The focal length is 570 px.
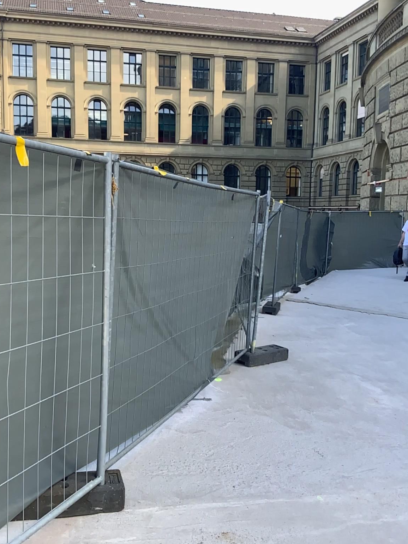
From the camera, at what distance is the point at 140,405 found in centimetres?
420

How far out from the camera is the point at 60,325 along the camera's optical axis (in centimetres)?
315

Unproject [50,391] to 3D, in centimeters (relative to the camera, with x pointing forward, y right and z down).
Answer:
(326, -89, 69)

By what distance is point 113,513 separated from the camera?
10.3ft

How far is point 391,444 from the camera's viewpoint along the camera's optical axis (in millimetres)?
4269

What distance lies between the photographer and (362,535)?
3076 millimetres

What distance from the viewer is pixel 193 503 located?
3309mm

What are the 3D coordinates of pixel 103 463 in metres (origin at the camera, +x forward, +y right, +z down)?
(3.44, -0.61, 1.16)

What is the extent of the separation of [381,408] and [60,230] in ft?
11.3

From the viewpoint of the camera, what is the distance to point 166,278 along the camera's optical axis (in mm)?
4618

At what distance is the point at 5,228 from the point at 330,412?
340cm

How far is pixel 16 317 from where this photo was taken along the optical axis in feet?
8.73

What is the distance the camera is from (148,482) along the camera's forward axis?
3549mm

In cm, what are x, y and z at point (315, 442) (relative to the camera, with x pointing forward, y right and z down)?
(426, 83, 127)
